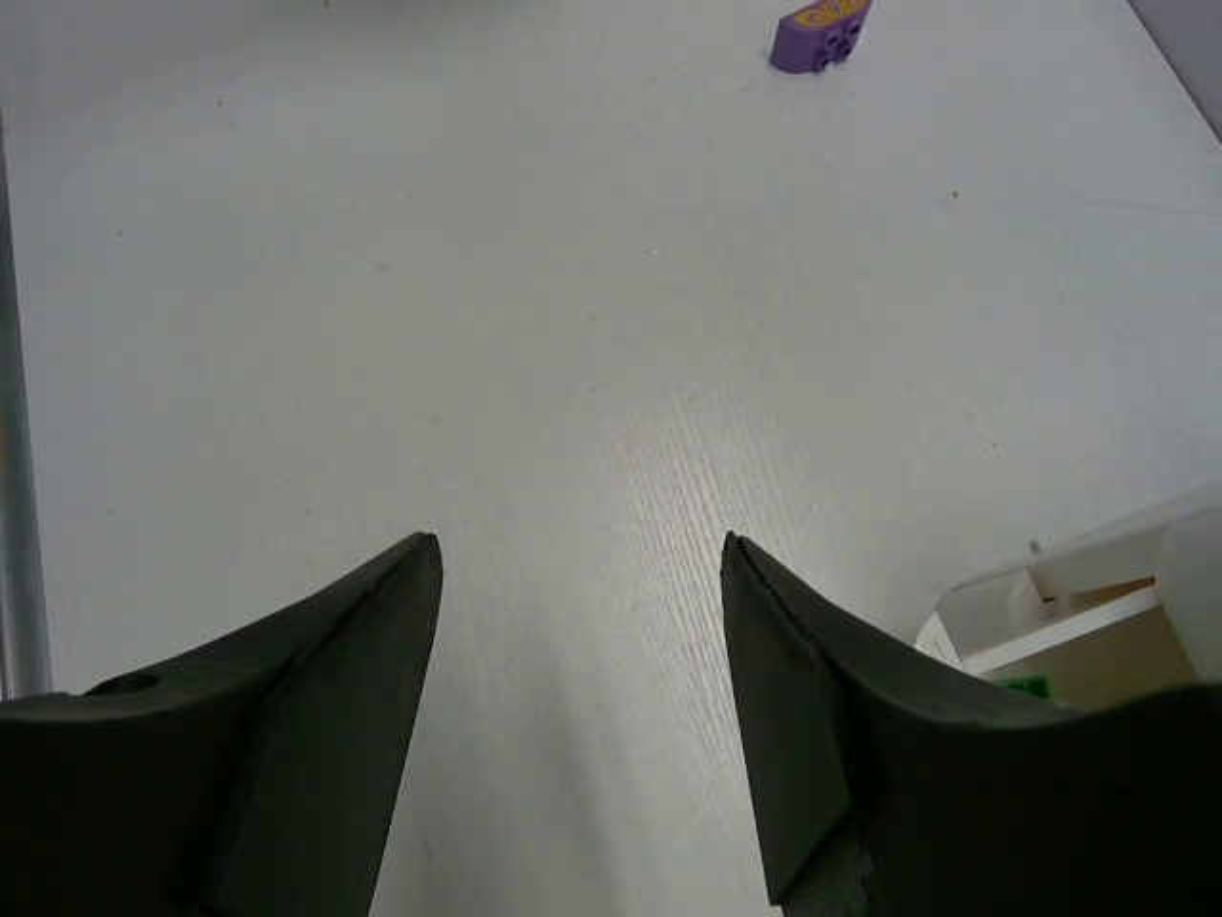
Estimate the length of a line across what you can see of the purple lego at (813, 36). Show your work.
Real size ≈ 4.9 cm
Edges: (778, 36), (858, 36)
Size in the image = 858 - 778 = 80 px
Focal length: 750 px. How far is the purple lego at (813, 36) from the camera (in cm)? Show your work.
Distance from the camera = focal length * real size / size in the image = 750 * 4.9 / 80 = 45.9 cm
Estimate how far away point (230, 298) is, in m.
0.416
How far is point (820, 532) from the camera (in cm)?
37.6
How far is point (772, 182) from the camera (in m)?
0.435
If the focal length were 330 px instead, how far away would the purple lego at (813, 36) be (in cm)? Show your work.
Distance from the camera = focal length * real size / size in the image = 330 * 4.9 / 80 = 20.2 cm
